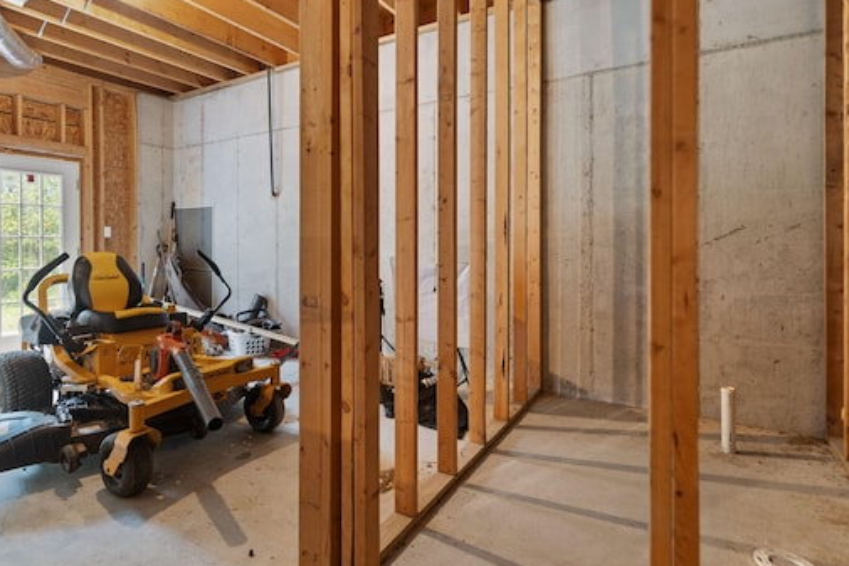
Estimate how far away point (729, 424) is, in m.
2.576
